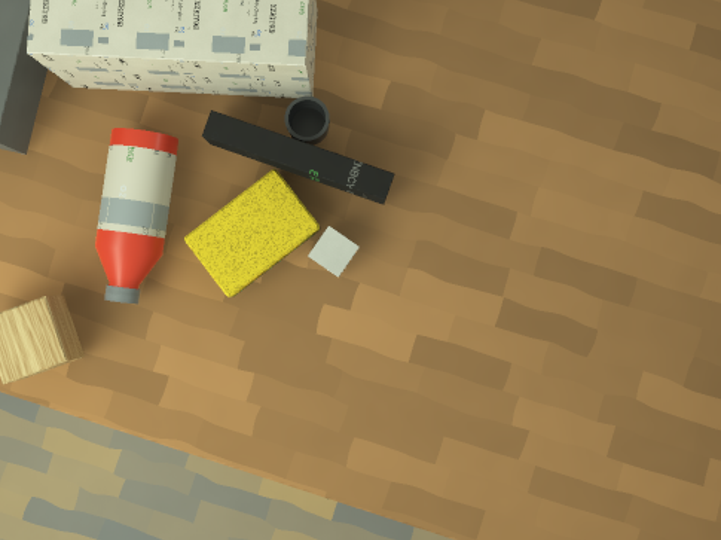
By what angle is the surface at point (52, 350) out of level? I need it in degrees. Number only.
1
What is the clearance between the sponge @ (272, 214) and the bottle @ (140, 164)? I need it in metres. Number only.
0.017
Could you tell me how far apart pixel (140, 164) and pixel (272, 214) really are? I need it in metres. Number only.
0.123
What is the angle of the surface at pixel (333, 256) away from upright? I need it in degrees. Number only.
90
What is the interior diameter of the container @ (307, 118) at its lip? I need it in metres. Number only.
0.033
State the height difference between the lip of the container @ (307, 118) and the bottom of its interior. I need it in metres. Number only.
0.037
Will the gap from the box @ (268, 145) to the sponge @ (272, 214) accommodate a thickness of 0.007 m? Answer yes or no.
No.
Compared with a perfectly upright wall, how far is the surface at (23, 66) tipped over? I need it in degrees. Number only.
1
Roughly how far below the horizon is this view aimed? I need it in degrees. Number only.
89
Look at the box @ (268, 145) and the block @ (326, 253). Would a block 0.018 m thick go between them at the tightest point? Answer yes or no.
Yes.
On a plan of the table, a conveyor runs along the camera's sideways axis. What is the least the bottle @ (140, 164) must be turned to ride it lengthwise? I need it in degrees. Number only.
83
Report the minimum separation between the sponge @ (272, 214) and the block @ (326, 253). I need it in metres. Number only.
0.006
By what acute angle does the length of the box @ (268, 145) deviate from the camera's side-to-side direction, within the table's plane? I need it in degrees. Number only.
19
